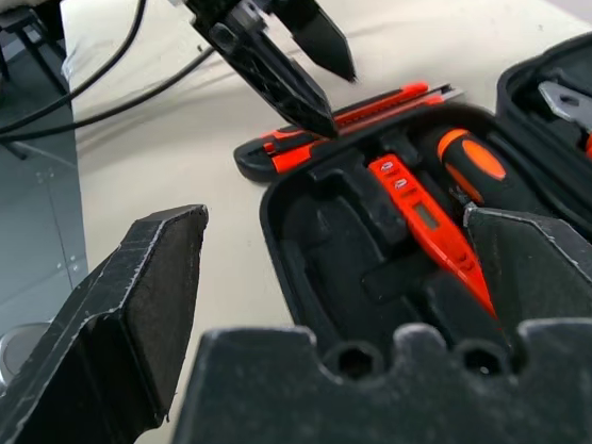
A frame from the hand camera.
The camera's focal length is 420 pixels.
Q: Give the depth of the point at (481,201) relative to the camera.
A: 204 mm
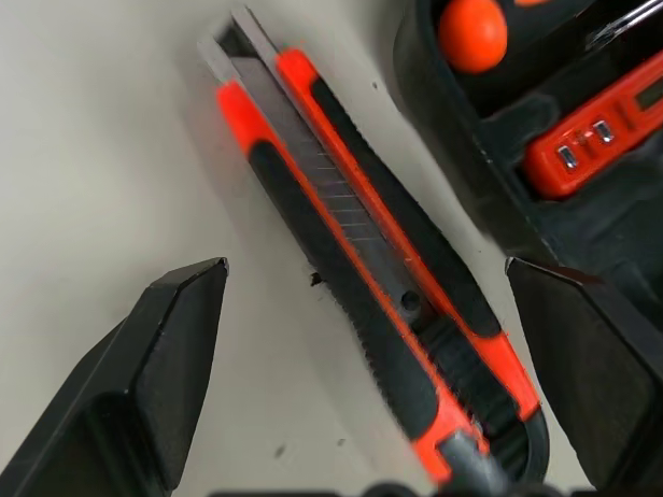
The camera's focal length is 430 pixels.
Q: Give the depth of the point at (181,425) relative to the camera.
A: 72 mm
